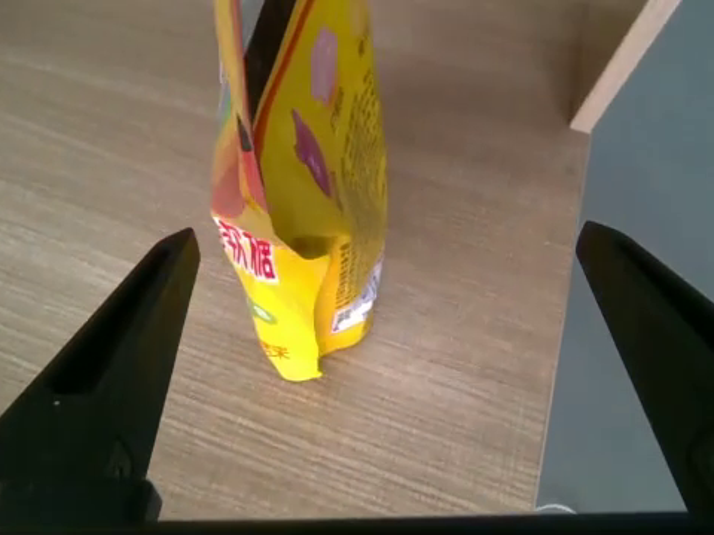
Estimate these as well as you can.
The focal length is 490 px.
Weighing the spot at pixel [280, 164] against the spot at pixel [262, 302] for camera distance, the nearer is the spot at pixel [280, 164].
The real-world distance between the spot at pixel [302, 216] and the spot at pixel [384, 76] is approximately 0.267 meters.
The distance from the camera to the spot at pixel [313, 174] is 0.124 meters.
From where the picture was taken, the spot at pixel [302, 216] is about 0.122 meters away.
